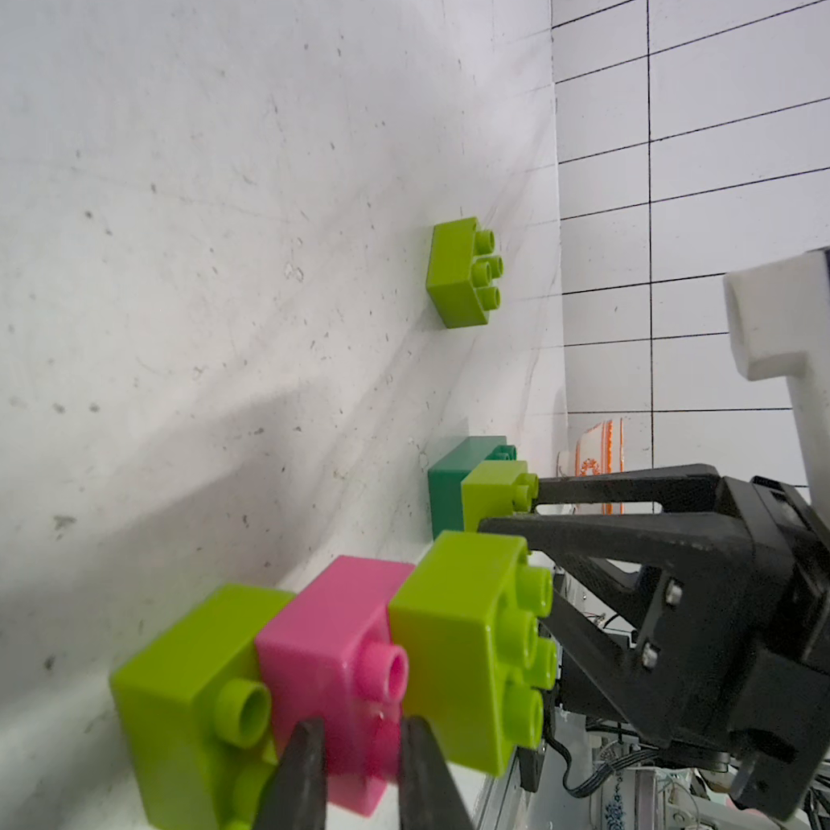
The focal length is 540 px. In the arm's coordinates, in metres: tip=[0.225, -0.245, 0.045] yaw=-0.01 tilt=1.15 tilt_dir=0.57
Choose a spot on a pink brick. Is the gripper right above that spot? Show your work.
Pink brick: at (334, 659)
Going straight down, the gripper lands at: (339, 739)
Error right in the picture ≈ -0.007 m
Error up in the picture ≈ 0.015 m
Picture right, in the arm's axes = (cos(yaw), sin(yaw)) = (cos(-0.01), sin(-0.01)) = (1.000, -0.010)
Picture up, in the arm's axes = (-sin(yaw), cos(yaw)) = (0.010, 1.000)
Move = error right × picture right + error up × picture up = -0.007 × (1.000, -0.010) + 0.015 × (0.010, 1.000) = (-0.007, 0.015) m
Goal = tip + move = (0.225, -0.245) + (-0.007, 0.015) = (0.218, -0.230) m
Length of the move = √((-0.007)² + 0.015²) = 0.017 m
Lined up (within 0.02 m)? 0.017 < 0.02, so yes
